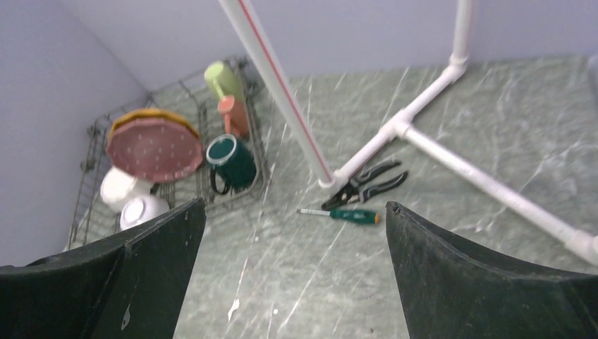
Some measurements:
Query: Are the camera and the surface at x=383, y=150 separated by more than 100cm? Return a boolean.
Result: False
Query: Of the surface at x=300, y=32 and the low pipe located at x=486, y=183, which one is farther from the camera?
Result: The surface at x=300, y=32.
Query: Tell me the distance from the viewpoint to the surface at x=119, y=229. In cm, please. No need to be exact.
Result: About 74cm.
Query: Depth to the surface at x=515, y=111, please. In cm, please. No need to be exact.
Result: About 58cm.
